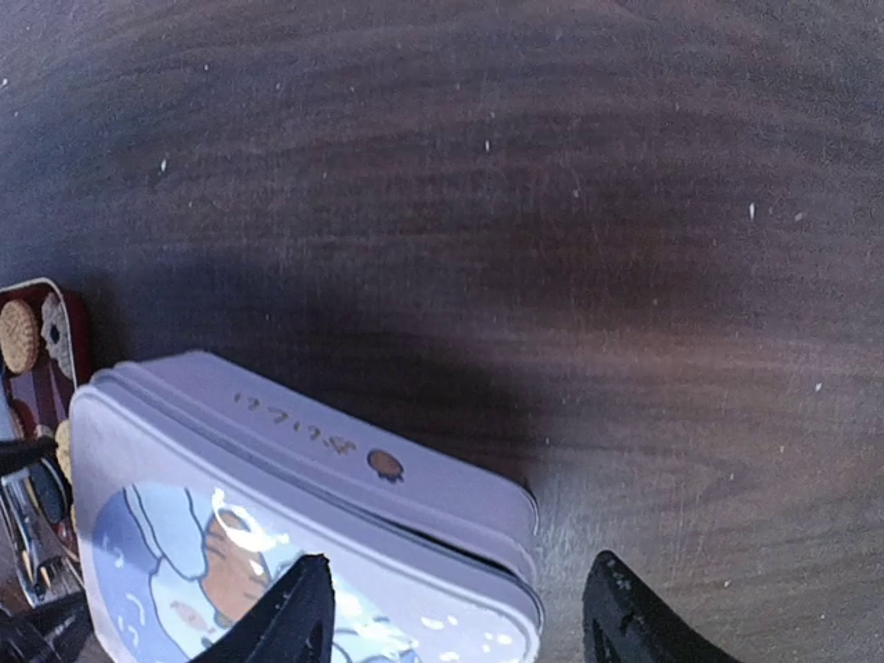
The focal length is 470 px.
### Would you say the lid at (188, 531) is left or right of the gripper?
left

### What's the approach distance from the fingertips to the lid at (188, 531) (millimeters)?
~27 millimeters

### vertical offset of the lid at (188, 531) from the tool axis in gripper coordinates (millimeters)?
25 millimeters down

